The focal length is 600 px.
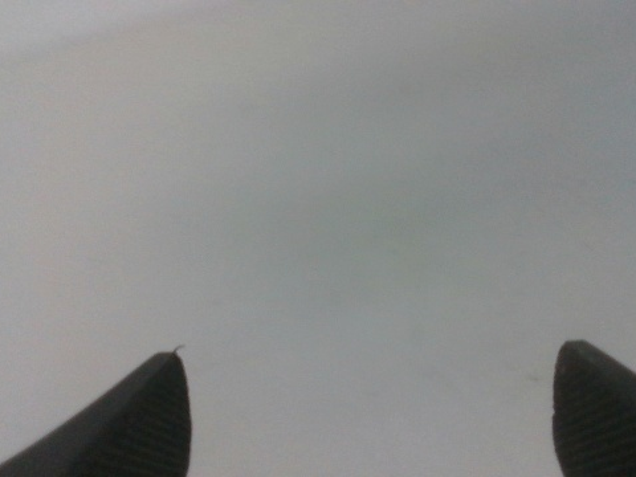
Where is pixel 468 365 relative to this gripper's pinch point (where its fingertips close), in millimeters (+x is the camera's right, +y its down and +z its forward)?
(68, 38, 196)

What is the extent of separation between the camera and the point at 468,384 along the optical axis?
1.013 feet

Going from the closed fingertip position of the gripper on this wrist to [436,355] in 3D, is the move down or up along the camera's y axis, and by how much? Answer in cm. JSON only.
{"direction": "down", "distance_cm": 3.4}

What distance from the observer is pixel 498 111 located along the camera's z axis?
1.346 feet

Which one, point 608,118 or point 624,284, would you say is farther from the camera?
point 608,118

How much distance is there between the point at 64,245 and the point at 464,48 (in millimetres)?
317

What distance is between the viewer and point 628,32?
0.43 meters

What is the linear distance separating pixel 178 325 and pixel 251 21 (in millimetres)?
276

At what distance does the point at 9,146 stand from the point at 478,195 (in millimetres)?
346

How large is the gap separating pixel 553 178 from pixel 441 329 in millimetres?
127

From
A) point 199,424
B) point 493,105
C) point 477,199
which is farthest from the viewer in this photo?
point 493,105

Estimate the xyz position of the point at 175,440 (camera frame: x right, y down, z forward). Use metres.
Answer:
(-0.026, 0.037, 0.112)

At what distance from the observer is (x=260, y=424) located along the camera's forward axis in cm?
31.6

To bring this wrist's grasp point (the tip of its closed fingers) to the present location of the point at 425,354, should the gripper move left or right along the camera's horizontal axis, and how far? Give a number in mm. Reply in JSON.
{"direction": "right", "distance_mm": 47}

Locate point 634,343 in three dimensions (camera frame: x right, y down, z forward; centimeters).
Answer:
(16.5, 5.5, 30.5)

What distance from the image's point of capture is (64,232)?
1.348 feet

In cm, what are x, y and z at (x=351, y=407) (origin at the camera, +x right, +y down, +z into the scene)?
(1.8, 8.8, 31.3)

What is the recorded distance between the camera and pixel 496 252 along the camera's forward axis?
13.73 inches

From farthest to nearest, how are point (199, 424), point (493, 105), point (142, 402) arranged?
point (493, 105)
point (199, 424)
point (142, 402)

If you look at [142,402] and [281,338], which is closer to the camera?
[142,402]

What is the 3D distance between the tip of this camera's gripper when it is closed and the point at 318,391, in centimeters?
21.0

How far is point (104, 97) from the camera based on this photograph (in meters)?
0.48

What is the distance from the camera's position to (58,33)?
0.50m

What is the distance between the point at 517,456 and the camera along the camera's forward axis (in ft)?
0.94

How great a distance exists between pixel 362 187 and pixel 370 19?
172 mm

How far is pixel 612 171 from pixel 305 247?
0.20m
